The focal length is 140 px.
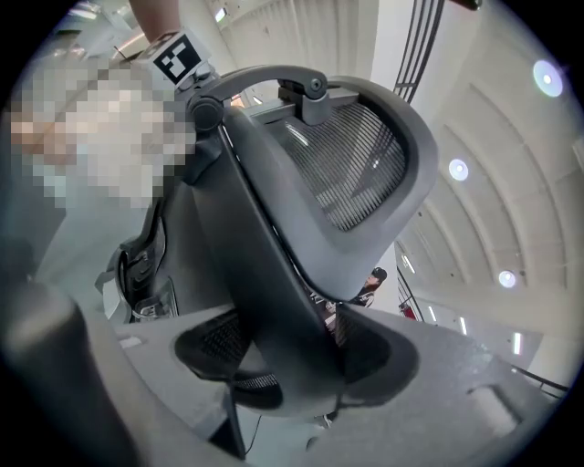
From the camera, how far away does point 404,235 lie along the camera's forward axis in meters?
5.87

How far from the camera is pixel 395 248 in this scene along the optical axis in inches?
268.35

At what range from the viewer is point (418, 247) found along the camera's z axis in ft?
17.30

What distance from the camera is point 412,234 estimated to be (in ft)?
17.60
